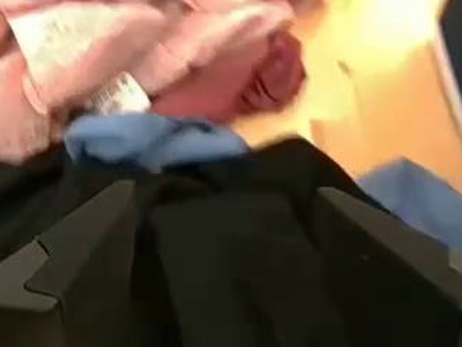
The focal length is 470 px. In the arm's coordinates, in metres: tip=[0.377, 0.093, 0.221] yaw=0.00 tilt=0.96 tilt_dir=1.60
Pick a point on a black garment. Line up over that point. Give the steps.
Black garment: at (241, 323)
Going straight down, the gripper lands at: (215, 319)
Offset right in the image ≈ 0.012 m
Offset up in the image ≈ -0.001 m
Image right, in the arm's axes = (cos(yaw), sin(yaw)) = (cos(0.00), sin(0.00)) = (1.000, 0.000)
Image up, in the arm's axes = (-sin(yaw), cos(yaw)) = (0.000, 1.000)
Move = offset right × image right + offset up × image up = 0.012 × (1.000, 0.000) + (-0.001) × (0.000, 1.000) = (0.012, -0.001) m
Goal = tip + move = (0.377, 0.093) + (0.012, -0.001) = (0.389, 0.092) m
Distance to move = √(0.012² + (-0.001)²) = 0.012 m
Lined up before the move (within 0.02 m)? 0.012 < 0.02, so yes
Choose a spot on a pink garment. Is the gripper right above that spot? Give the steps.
Pink garment: at (250, 80)
Going straight down, the gripper lands at: (215, 319)
Offset right in the image ≈ 0.037 m
Offset up in the image ≈ 0.203 m
Image right, in the arm's axes = (cos(yaw), sin(yaw)) = (cos(0.00), sin(0.00)) = (1.000, 0.000)
Image up, in the arm's axes = (-sin(yaw), cos(yaw)) = (0.000, 1.000)
Move = offset right × image right + offset up × image up = 0.037 × (1.000, 0.000) + 0.203 × (0.000, 1.000) = (0.037, 0.203) m
Goal = tip + move = (0.377, 0.093) + (0.037, 0.203) = (0.414, 0.296) m
Distance to move = √(0.037² + 0.203²) = 0.206 m
Lined up (within 0.02 m)? 0.206 ≥ 0.02, so no
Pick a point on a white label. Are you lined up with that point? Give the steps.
White label: at (121, 97)
Going straight down, the gripper lands at: (215, 319)
Offset right in the image ≈ -0.066 m
Offset up in the image ≈ 0.177 m
Image right, in the arm's axes = (cos(yaw), sin(yaw)) = (cos(0.00), sin(0.00)) = (1.000, 0.000)
Image up, in the arm's axes = (-sin(yaw), cos(yaw)) = (0.000, 1.000)
Move = offset right × image right + offset up × image up = -0.066 × (1.000, 0.000) + 0.177 × (0.000, 1.000) = (-0.066, 0.177) m
Goal = tip + move = (0.377, 0.093) + (-0.066, 0.177) = (0.311, 0.270) m
Distance to move = √((-0.066)² + 0.177²) = 0.189 m
Lined up (within 0.02 m)? 0.189 ≥ 0.02, so no
